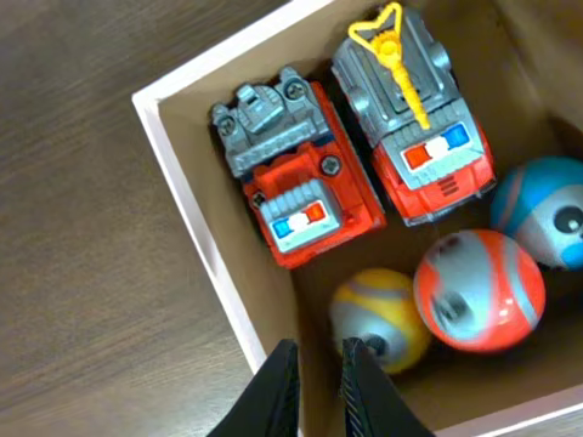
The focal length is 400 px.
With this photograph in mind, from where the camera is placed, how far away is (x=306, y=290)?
265mm

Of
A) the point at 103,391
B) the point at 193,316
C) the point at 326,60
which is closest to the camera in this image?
the point at 326,60

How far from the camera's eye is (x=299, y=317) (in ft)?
0.78

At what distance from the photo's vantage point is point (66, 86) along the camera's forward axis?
31.0 centimetres

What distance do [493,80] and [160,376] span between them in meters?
0.31

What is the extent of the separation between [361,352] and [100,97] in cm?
29.4

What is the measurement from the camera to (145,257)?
299 mm

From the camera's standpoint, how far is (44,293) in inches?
12.78

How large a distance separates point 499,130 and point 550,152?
3.2 centimetres

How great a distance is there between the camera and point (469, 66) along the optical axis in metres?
0.23

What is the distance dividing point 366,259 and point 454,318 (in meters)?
0.08

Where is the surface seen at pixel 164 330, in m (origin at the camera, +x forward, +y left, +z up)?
(0.298, 0.092, -0.083)

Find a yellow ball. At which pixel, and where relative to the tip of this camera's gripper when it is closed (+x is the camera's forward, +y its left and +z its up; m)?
(377, 318), offset (0.105, -0.037, -0.018)

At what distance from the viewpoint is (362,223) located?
0.20 metres

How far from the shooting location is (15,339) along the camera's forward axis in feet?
1.10

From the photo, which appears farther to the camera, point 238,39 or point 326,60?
point 326,60

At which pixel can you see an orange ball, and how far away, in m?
[477, 291], 0.173 m

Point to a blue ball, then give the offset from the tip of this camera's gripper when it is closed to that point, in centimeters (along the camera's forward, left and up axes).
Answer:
(561, 213), offset (8.4, -12.3, 3.7)

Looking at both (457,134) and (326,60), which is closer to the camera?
(457,134)

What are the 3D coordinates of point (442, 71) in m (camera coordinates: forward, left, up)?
(0.174, -0.069, 0.067)
